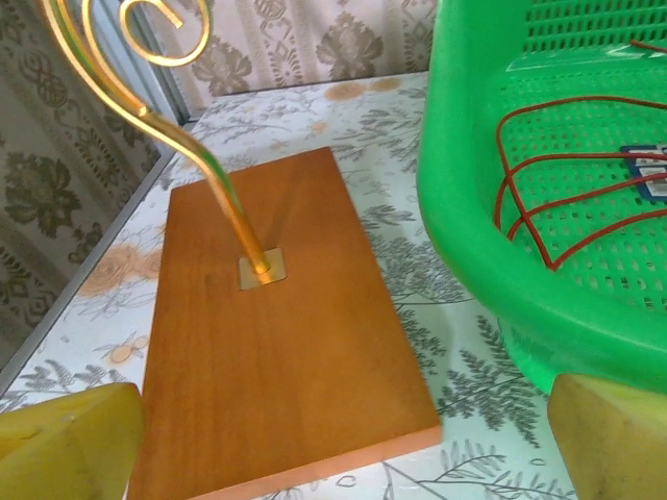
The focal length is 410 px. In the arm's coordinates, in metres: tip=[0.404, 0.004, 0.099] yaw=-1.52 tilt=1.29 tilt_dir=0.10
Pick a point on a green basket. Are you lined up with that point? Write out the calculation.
Green basket: pixel (591, 317)
Where the gripper would land if lowered vertically: (375, 492)
Error right in the image ≈ 0.057 m
Error up in the image ≈ 0.009 m
Image right, in the arm's axes = (cos(yaw), sin(yaw)) = (cos(-1.52), sin(-1.52)) = (0.051, -0.999)
Image up, in the arm's axes = (-sin(yaw), cos(yaw)) = (0.999, 0.051)
Move = error right × image right + error up × image up = 0.057 × (0.051, -0.999) + 0.009 × (0.999, 0.051) = (0.012, -0.056) m
Target = tip + move = (0.404, 0.004) + (0.012, -0.056) = (0.416, -0.052) m
Distance to move = √(0.012² + (-0.056)²) = 0.057 m
Lined up (within 0.02 m)? 0.057 ≥ 0.02, so no
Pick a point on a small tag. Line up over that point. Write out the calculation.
Small tag: pixel (647, 169)
Where the gripper would land if lowered vertically: (375, 492)
Error right in the image ≈ 0.173 m
Error up in the image ≈ 0.160 m
Image right, in the arm's axes = (cos(yaw), sin(yaw)) = (cos(-1.52), sin(-1.52)) = (0.051, -0.999)
Image up, in the arm's axes = (-sin(yaw), cos(yaw)) = (0.999, 0.051)
Move = error right × image right + error up × image up = 0.173 × (0.051, -0.999) + 0.160 × (0.999, 0.051) = (0.169, -0.165) m
Target = tip + move = (0.404, 0.004) + (0.169, -0.165) = (0.573, -0.161) m
Distance to move = √(0.169² + (-0.165)²) = 0.236 m
Lined up to begin with (within 0.02 m)? 0.236 ≥ 0.02, so no
